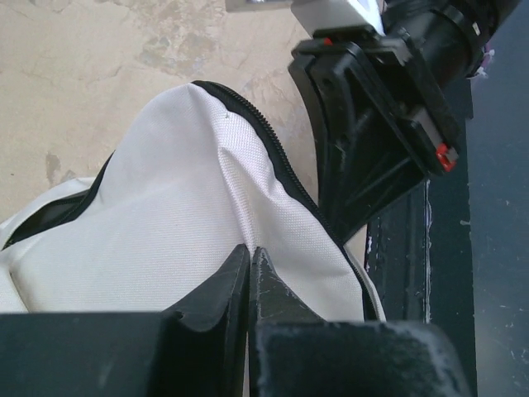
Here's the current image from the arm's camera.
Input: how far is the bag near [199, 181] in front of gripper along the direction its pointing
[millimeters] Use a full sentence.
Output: The along-axis distance from the fingertips to the bag near [199, 181] works out to 45 mm.
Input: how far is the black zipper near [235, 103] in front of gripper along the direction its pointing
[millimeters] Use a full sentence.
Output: The along-axis distance from the fingertips to the black zipper near [235, 103] works out to 63 mm.
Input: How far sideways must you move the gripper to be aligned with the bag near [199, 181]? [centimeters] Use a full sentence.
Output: Measured sideways from the fingers, the position of the bag near [199, 181] is 3.0 cm left.
